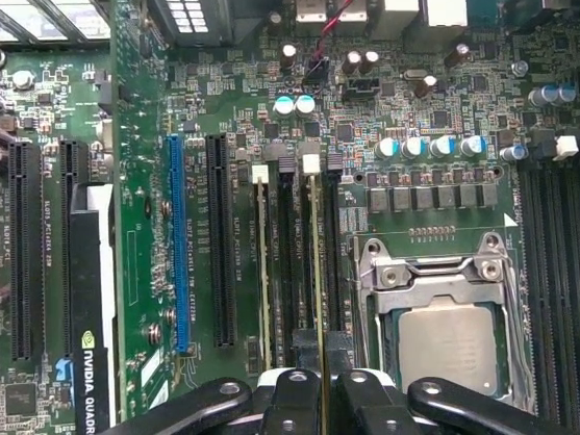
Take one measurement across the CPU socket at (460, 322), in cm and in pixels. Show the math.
Real size ≈ 7.3 cm
Edge pixels: (362, 328), (519, 320)
Size in pixels = √((519 - 362)² + (328 - 320)²) = 157 px
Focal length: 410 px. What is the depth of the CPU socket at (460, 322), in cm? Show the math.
Depth = focal length × real size / size in pixels = 410 × 7.3 / 157 = 19.1 cm
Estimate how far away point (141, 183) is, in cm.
13.1
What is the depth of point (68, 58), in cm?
18.2
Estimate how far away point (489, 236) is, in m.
0.19
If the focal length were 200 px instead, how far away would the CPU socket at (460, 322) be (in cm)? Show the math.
Depth = focal length × real size / size in pixels = 200 × 7.3 / 157 = 9.3 cm
